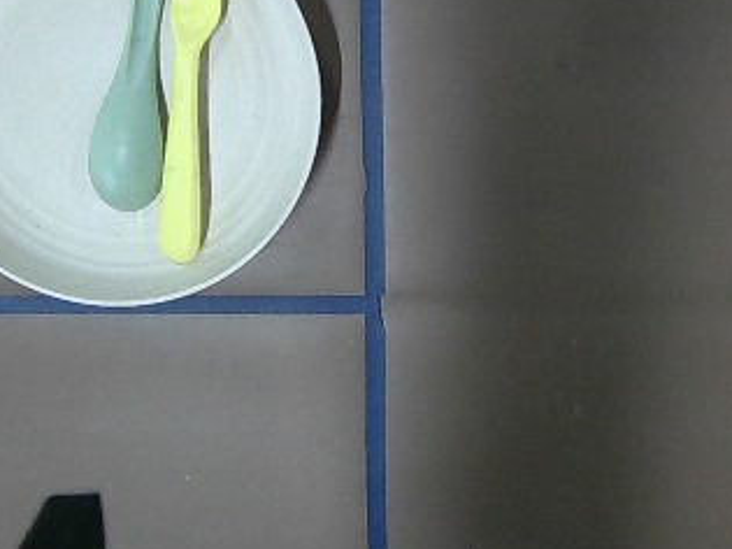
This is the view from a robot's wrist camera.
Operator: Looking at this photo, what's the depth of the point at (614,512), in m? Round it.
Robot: 0.58
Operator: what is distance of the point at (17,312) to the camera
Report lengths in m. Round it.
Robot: 0.56
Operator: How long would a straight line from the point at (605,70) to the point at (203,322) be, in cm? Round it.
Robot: 23
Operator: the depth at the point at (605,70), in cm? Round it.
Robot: 50
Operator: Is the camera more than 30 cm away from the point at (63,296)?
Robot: yep
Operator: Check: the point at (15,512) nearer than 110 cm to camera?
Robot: yep
